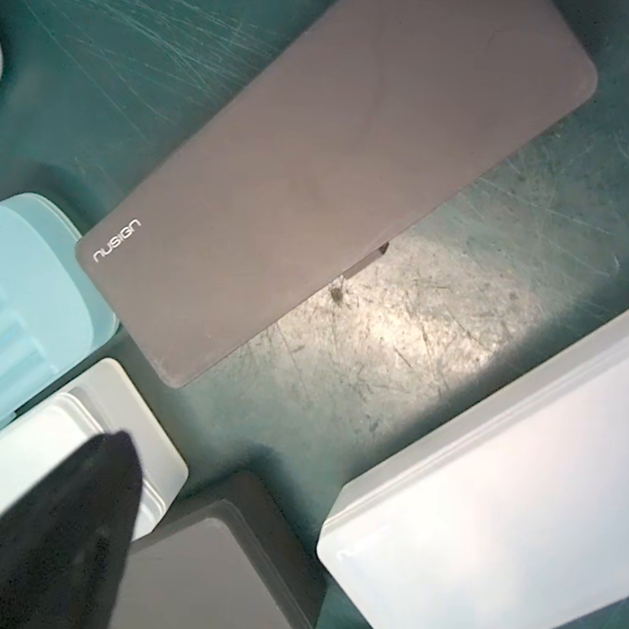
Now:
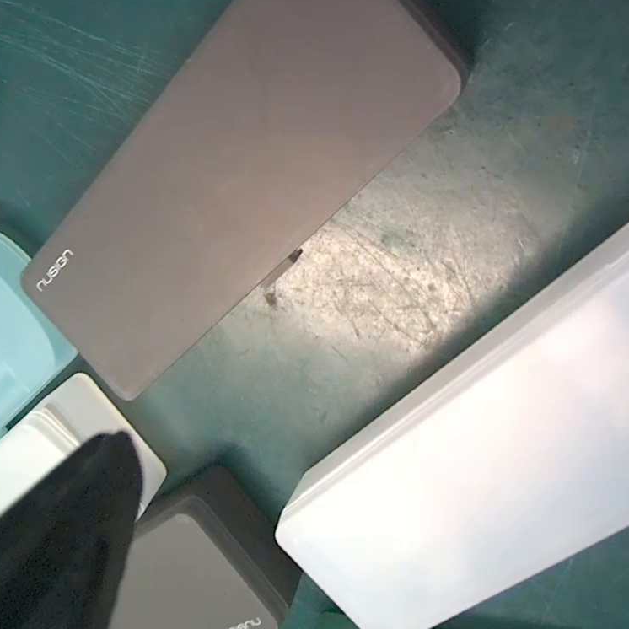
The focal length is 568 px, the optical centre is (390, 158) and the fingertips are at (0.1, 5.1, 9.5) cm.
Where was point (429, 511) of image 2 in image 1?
[490, 532]
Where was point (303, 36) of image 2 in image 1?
[436, 19]
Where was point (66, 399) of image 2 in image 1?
[93, 384]
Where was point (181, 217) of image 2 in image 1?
[269, 197]
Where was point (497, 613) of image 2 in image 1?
out of view
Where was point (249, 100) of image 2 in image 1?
[364, 80]
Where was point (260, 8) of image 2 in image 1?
out of view
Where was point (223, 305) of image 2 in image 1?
[299, 293]
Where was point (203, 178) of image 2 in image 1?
[300, 157]
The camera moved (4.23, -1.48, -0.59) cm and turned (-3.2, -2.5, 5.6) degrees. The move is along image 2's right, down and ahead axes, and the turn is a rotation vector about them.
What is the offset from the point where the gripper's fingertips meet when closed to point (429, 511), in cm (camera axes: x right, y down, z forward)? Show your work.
Match in image 1: (490, 532)
Lens distortion: small
With the camera's turn undone = (490, 532) rotated by (3.2, 2.5, -5.6) degrees = (546, 479)
Disparity in x = 546 − 429 = 117 px
Pixels from centre = 546 − 390 = 156 px
Depth = (focal length × move right − pixels from centre × move ahead) / disparity = (568 × 4.23 − 156 × (-0.59)) / 117 = (2402.64 − (-92.04)) / 117 = 2494.68 / 117 = 21.3 cm
Right of the camera ≈ 1.5 cm
Down from the camera ≈ 12.4 cm
Offset = (right, down, depth) − fingertips = (1.5, 12.4, 21.3) − (0.1, 5.1, 9.5) = (1.4, 7.3, 11.8) cm
Between the fingers? no
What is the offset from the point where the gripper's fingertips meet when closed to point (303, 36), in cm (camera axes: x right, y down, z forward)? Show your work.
Match in image 1: (436, 19)
Lens distortion: small
With the camera's turn undone = (436, 19) rotated by (3.2, 2.5, -5.6) degrees = (446, -21)
Disparity in x = 446 − 303 = 143 px
Pixels from centre = 446 − 390 = 56 px
Depth = (focal length × move right − pixels from centre × move ahead) / disparity = (568 × 4.23 − 56 × (-0.59)) / 143 = (2402.64 − (-33.04)) / 143 = 2435.68 / 143 = 17.0 cm
Right of the camera ≈ -2.6 cm
Down from the camera ≈ -3.4 cm
Offset = (right, down, depth) − fingertips = (-2.6, -3.4, 17.0) − (0.1, 5.1, 9.5) = (-2.7, -8.5, 7.5) cm
Between the fingers? no
